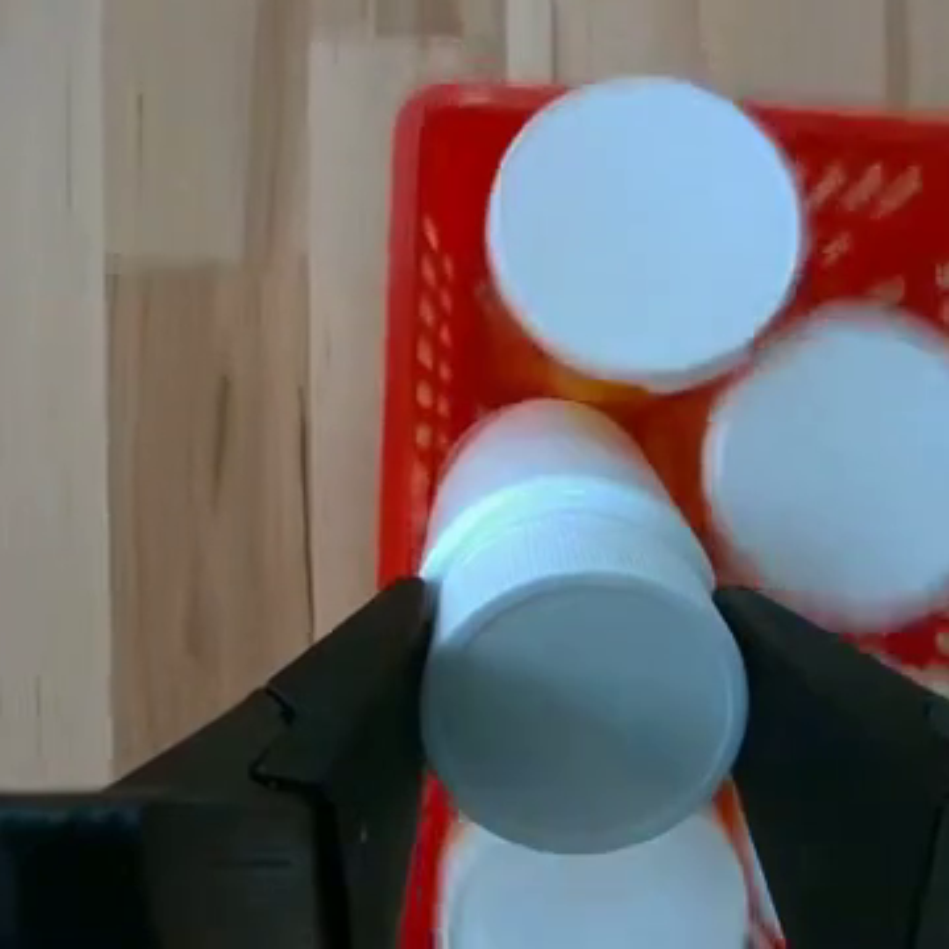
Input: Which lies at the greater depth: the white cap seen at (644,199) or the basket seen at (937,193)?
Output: basket
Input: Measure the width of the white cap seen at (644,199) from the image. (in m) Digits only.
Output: 0.045
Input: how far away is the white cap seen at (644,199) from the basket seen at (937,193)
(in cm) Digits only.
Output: 6.6
